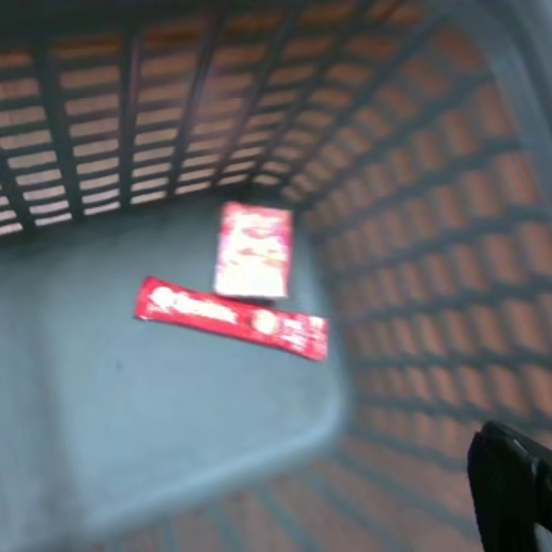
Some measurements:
Question: Report the distance the red packet at (292, 331) lies ahead of the fingertips along the gripper's heading. Use cm.
Answer: About 27.3 centimeters, forward only.

Question: The red packet at (292, 331): left or right of the hand?
Answer: Should be right.

